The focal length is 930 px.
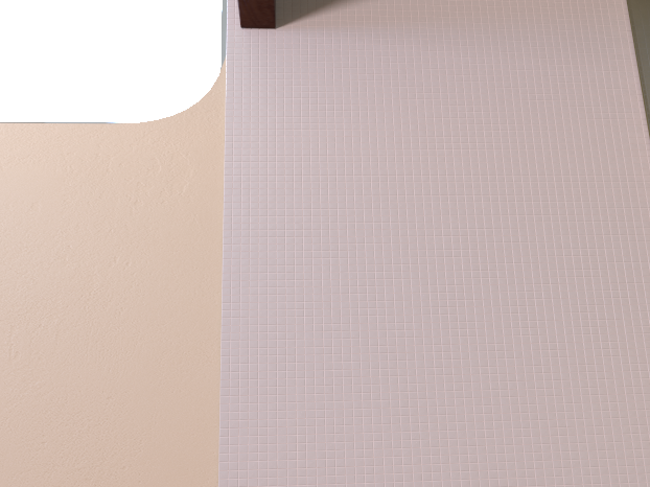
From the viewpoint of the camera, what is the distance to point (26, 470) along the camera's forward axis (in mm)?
1974

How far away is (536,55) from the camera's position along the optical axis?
2.43 meters

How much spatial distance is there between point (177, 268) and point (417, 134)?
68cm

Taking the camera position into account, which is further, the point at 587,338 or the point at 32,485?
the point at 587,338

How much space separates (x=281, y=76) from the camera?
2379mm

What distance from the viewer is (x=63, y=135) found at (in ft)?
7.53

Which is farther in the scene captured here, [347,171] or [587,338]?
[347,171]

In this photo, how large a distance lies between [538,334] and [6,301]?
1.20 meters

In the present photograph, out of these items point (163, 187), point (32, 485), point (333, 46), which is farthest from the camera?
point (333, 46)

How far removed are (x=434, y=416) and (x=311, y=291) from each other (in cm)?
40

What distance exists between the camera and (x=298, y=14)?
2.47m

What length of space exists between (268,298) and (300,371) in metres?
0.19

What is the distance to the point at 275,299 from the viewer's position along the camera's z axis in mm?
2126

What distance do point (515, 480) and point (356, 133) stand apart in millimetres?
921

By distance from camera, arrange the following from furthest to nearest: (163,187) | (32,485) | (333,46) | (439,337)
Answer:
1. (333,46)
2. (163,187)
3. (439,337)
4. (32,485)

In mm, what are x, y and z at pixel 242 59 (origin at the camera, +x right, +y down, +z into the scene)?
(-206, -467, 2401)

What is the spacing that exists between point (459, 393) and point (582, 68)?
95 cm

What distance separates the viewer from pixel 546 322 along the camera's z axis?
83.3 inches

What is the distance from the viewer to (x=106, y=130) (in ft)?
7.56

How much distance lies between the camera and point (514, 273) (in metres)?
2.16

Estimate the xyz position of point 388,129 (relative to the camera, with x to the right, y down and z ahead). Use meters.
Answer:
(0.16, -0.28, 2.32)

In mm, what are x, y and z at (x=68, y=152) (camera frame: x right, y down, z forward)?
(-608, -216, 2275)
